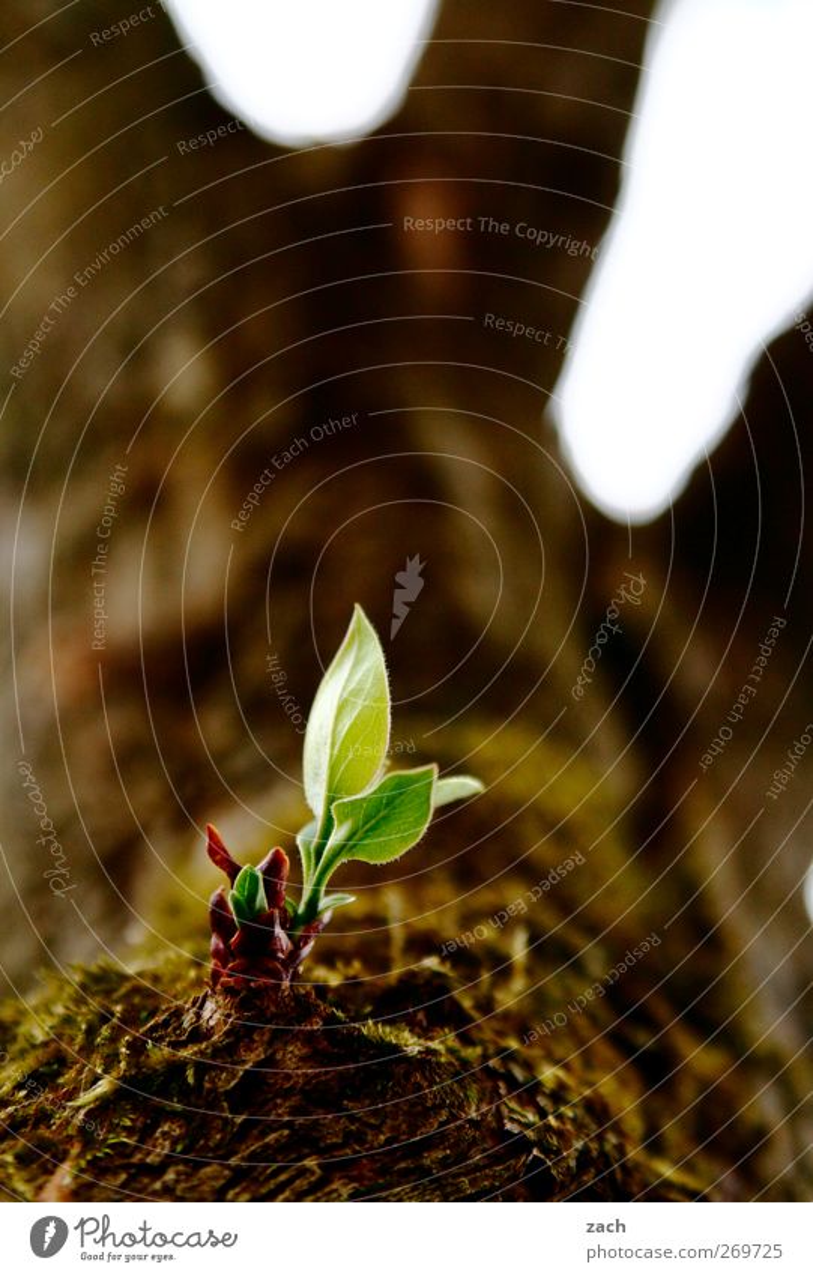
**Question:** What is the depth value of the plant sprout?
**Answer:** 15.2 cm

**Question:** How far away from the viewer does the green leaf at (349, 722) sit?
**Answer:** 15.1 cm

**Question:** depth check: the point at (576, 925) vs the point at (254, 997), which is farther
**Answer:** the point at (576, 925)

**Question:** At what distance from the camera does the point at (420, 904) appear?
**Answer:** 21.5 cm

